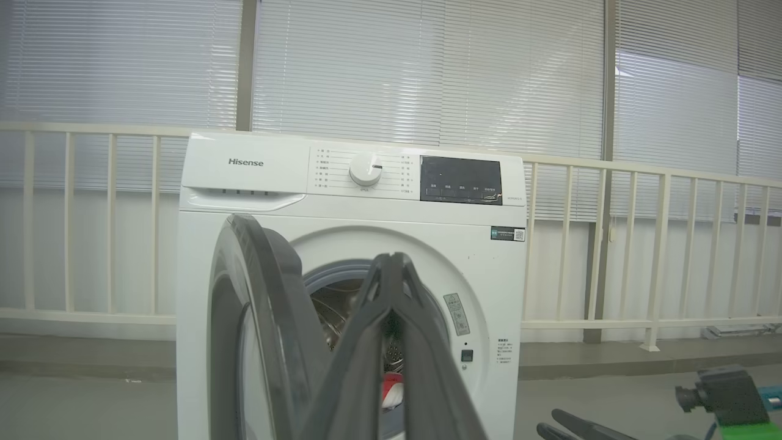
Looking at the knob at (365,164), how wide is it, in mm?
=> It's about 52 millimetres across.
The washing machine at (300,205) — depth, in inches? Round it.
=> It's roughly 19 inches from the lens.
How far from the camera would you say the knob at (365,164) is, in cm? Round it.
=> It's roughly 48 centimetres from the lens.
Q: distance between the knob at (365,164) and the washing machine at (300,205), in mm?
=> I get 124 millimetres.
